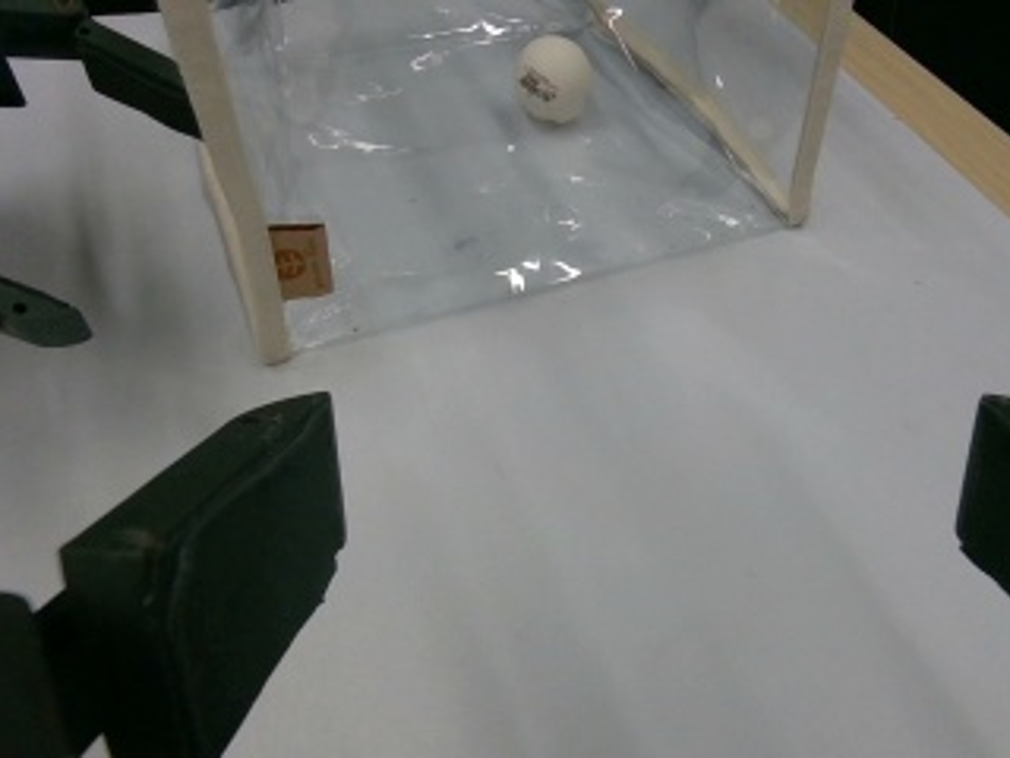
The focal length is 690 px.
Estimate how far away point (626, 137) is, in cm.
36.4
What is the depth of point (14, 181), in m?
0.30
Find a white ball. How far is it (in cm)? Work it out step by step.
Pixel: (553, 71)
Opposite edges: (520, 68), (586, 90)
Apparent size = √((586 − 520)² + (90 − 68)²) = 70 px
Actual size ≈ 3.5 cm
Distance = focal length × actual size ÷ apparent size = 690 × 3.5 ÷ 70 = 34.5 cm
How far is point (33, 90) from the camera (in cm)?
33.4
